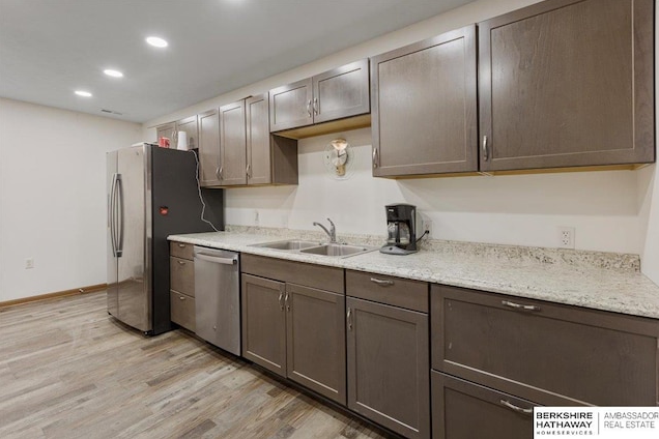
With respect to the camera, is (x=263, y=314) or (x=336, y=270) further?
(x=263, y=314)

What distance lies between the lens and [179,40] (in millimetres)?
2494

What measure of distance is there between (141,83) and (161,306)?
240cm

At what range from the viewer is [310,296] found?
1.97 metres

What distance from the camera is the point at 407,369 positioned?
157cm

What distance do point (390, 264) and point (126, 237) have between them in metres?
2.87

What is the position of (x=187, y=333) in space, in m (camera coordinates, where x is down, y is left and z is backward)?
(1.17, 1.45, -3.17)

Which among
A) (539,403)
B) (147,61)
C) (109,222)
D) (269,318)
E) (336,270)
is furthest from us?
(109,222)

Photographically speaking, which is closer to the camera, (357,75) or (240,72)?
(357,75)

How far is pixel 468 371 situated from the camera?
139 cm

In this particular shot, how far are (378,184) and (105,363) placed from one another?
269 cm

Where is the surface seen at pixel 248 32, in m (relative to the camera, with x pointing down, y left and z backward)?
(-1.43, 0.62, -2.38)

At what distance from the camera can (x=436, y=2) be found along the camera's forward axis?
2.02m

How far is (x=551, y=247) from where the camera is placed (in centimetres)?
175

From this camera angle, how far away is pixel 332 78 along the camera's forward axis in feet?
7.40

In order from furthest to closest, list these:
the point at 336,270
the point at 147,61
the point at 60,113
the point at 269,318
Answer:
the point at 60,113 → the point at 147,61 → the point at 269,318 → the point at 336,270

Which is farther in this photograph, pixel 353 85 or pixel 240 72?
pixel 240 72

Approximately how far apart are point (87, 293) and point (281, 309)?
13.3ft

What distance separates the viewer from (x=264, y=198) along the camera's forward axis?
3.39 meters

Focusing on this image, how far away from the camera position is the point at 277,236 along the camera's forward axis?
126 inches

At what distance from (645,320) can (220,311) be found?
2.54m

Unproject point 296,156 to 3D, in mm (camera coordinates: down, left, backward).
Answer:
(-610, 318, -3028)

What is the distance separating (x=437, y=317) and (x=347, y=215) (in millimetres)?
1353
